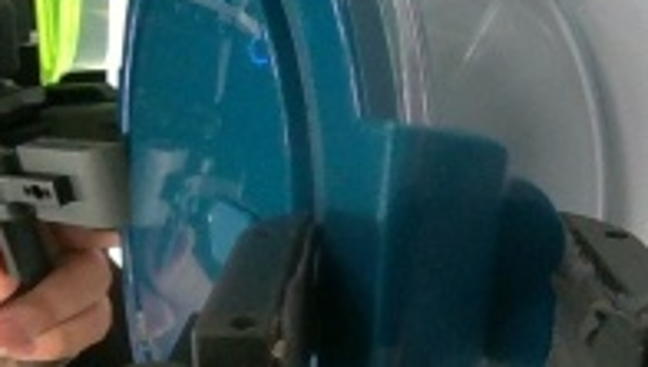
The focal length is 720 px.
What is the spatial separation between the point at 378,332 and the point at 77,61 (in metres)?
0.349

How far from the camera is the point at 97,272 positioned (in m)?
0.291

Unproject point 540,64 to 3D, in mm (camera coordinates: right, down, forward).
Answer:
(45, -24, 148)

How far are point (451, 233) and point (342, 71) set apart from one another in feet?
0.073

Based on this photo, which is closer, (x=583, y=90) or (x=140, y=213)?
(x=583, y=90)

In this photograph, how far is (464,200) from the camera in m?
0.081

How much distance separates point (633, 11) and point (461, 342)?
0.269 feet

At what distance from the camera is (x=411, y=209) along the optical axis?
0.078m

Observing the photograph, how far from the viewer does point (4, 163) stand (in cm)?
23.1

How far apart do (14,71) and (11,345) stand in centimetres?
10.4

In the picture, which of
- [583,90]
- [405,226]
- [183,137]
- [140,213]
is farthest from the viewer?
[140,213]

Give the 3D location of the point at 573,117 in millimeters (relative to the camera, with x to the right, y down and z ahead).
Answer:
(49, -13, 138)

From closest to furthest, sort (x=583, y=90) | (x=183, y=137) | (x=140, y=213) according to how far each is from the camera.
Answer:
(x=583, y=90) < (x=183, y=137) < (x=140, y=213)

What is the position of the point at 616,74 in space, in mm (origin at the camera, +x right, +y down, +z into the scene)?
(56, -21, 136)

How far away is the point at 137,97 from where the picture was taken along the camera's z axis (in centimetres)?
21.0

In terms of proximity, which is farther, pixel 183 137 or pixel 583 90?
pixel 183 137

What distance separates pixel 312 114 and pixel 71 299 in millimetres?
221

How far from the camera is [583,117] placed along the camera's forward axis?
0.446 feet

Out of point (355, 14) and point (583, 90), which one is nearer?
point (355, 14)

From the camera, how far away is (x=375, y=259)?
8.0 cm

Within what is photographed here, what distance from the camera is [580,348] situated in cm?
8.5

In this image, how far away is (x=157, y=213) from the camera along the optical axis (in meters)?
0.207

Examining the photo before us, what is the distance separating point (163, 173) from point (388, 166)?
0.131m
